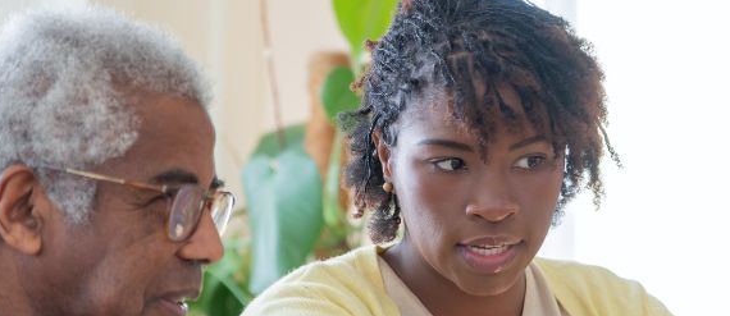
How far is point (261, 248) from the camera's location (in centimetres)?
305

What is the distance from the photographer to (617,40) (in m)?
4.28

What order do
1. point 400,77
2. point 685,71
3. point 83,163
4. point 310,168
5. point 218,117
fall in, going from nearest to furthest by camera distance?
point 83,163 → point 400,77 → point 310,168 → point 218,117 → point 685,71

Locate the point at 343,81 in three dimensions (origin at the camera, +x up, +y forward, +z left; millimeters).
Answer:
(161, 3092, 44)

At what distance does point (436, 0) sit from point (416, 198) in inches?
10.6

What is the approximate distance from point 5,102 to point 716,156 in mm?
3286

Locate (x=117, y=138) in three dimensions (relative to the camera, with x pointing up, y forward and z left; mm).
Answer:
(17, 1305, 216)

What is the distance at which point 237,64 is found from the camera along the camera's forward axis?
3662 millimetres

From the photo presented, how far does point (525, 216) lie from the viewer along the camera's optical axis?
1.66 m

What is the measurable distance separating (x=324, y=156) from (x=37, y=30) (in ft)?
6.58

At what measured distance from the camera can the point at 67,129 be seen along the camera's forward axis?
1.30 m

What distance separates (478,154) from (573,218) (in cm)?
257

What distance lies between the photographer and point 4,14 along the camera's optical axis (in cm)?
345

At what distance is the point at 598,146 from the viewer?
1.79 meters

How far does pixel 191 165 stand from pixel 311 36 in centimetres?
242

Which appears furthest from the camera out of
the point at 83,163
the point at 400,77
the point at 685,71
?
the point at 685,71

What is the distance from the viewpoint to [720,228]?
14.1 ft

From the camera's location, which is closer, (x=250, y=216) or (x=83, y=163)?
(x=83, y=163)

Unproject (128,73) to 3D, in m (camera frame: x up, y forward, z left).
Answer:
(0.07, 1.33, 0.21)

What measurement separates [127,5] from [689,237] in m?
1.80

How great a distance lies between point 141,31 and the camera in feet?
4.53

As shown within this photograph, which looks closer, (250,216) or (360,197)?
(360,197)

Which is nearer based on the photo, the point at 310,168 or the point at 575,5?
the point at 310,168
